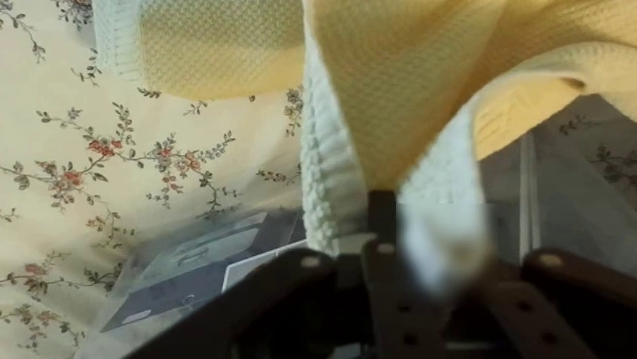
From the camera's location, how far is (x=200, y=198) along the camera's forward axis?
56.4 centimetres

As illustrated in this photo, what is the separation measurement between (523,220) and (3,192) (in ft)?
1.666

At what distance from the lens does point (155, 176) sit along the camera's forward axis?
0.542 metres

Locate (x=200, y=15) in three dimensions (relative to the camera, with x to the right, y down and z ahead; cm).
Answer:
(-7.8, -10.7, 34.4)

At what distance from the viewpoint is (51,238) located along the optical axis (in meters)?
0.588

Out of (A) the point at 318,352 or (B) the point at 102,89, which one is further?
(B) the point at 102,89

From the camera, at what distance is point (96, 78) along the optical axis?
461mm

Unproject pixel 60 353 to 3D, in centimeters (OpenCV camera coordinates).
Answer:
(-34.9, 23.5, 72.0)

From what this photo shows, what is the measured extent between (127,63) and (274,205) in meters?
0.255

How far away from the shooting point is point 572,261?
12.0cm

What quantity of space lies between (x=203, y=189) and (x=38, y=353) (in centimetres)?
37.7

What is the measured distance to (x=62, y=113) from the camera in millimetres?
483

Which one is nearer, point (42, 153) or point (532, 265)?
point (532, 265)

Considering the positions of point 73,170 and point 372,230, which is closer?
point 372,230

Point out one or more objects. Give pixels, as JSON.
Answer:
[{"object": "towel", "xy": [415, 6]}]

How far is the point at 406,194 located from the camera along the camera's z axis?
16.5cm

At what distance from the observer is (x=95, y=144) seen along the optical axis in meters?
0.511

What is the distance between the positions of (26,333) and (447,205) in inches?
27.89
